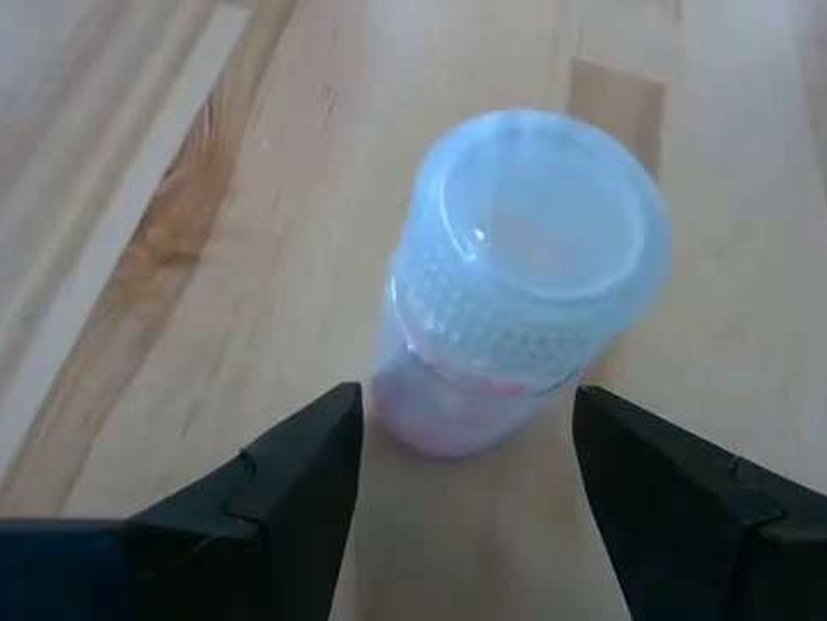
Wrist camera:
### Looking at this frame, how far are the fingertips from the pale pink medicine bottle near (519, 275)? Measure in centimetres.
The distance separating the pale pink medicine bottle near (519, 275) from the fingertips is 5.2 centimetres.

